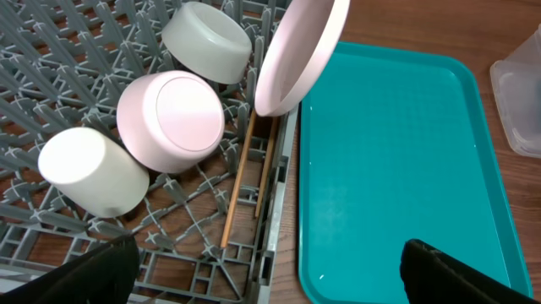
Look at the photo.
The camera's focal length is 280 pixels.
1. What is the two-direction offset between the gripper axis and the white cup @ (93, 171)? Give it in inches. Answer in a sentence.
It's 6.2 inches to the left and 1.9 inches down.
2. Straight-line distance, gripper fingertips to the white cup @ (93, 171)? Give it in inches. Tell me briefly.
About 8.4 inches from the white cup @ (93, 171).
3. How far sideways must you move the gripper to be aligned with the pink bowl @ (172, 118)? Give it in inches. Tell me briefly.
Around 4.0 inches to the left.
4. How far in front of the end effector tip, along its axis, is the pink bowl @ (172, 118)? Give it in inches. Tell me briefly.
7.6 inches from the fingertips.
